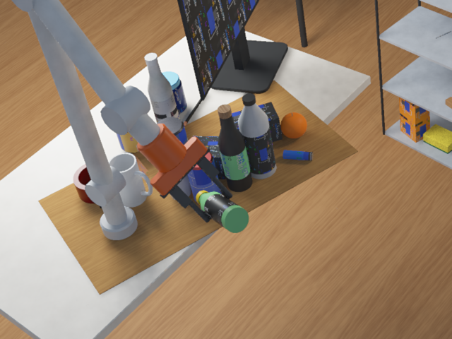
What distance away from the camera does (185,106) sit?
7.715ft

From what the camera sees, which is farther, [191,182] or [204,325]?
[204,325]

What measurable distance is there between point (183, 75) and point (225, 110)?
0.543 m

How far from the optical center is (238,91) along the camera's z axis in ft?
7.782

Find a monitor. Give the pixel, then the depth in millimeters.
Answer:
[222, 36], 2230 millimeters

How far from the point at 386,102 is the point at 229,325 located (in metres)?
1.191

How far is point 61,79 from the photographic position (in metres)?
1.756

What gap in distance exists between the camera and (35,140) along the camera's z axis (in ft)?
12.208

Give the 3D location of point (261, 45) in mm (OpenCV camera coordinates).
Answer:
(99, -345, 2495)

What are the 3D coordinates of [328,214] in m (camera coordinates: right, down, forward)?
(0.361, 0.158, 3.147)

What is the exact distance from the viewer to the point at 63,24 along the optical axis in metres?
1.612

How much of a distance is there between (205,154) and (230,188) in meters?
0.412

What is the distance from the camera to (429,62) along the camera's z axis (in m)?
3.299

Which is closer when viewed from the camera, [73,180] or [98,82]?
[98,82]

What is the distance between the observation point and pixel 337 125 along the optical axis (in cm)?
348.0

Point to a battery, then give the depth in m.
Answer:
(298, 155), 2.133 m

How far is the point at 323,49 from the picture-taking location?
3851 mm

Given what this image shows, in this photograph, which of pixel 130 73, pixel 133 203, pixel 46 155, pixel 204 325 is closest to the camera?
pixel 133 203

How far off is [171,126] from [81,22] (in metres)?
2.343
